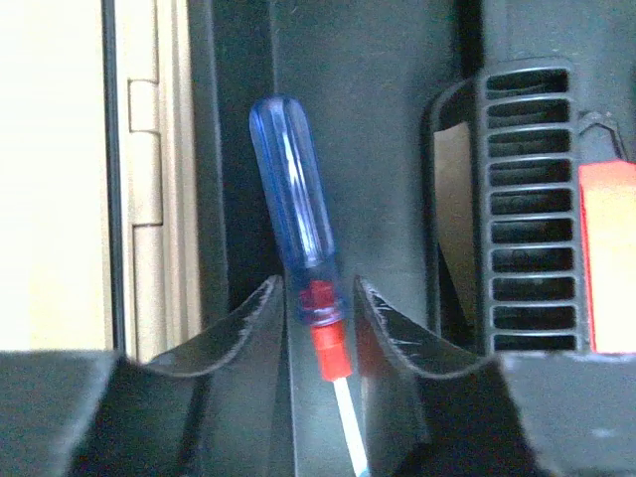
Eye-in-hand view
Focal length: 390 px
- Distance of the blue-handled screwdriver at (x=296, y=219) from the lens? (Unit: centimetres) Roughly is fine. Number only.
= 14
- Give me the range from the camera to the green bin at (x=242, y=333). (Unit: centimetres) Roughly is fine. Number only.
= No green bin in view.
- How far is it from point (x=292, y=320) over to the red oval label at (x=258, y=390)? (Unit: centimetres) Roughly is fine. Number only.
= Red oval label not found.
